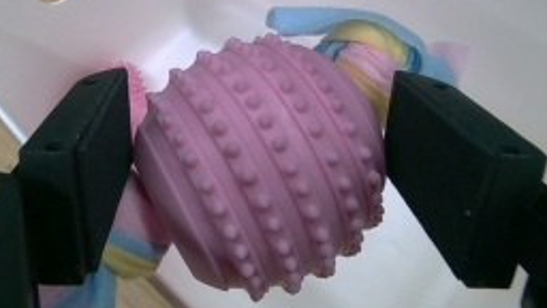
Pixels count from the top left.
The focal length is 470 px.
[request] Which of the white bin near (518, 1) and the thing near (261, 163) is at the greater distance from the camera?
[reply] white bin
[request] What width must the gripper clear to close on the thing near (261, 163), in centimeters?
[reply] 4.8
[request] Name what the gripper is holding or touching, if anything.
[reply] The gripper is holding a pink ball with ridges and raised bumps.
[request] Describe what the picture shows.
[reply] A pink bumpy ball sits between two black gripper fingers, with knotted pastel fabric strips attached or beside it, above a white container.
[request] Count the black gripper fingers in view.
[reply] There are two black gripper fingers in view.
